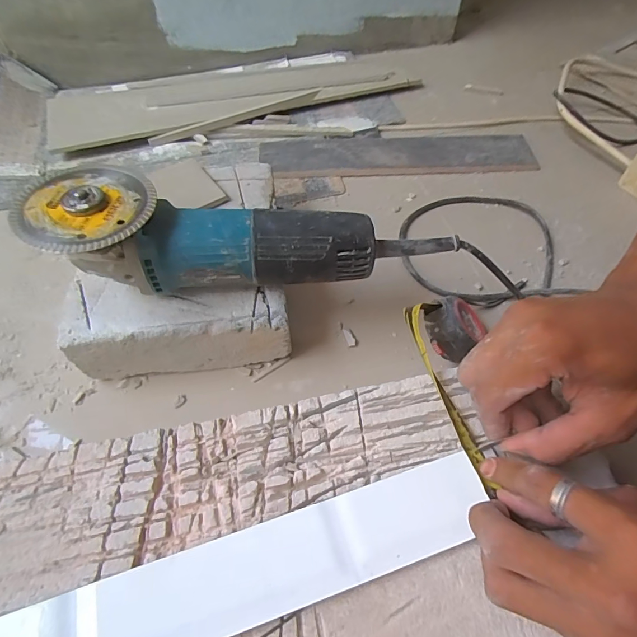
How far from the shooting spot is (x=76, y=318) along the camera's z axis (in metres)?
0.344

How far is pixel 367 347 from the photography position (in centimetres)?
41.4

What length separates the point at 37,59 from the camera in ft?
2.030

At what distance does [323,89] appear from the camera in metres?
0.664

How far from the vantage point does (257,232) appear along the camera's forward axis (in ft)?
1.045

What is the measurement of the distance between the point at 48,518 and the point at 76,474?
0.028m

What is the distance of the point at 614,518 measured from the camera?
7.30 inches

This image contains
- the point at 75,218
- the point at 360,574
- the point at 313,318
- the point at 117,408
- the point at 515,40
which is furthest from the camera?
the point at 515,40

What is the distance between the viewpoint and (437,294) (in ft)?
1.488

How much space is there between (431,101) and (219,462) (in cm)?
66.8

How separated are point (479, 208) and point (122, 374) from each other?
0.472 metres

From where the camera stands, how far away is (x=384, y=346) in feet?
1.361

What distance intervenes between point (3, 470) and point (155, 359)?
0.133 m

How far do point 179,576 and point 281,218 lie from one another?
9.98 inches

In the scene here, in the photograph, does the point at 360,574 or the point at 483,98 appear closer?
the point at 360,574

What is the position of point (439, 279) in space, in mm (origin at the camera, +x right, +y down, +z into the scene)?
(139, -44, 469)

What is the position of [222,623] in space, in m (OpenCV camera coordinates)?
(-0.053, 0.167, 0.218)

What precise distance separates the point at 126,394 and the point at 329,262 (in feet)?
0.753

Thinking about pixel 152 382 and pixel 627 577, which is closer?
pixel 627 577

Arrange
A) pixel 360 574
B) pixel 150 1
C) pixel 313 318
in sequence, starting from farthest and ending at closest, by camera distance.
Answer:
pixel 150 1
pixel 313 318
pixel 360 574

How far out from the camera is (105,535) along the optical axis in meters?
0.250

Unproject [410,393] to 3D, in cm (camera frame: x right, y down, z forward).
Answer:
(7.0, 5.7, 30.9)

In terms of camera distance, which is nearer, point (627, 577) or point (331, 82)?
point (627, 577)
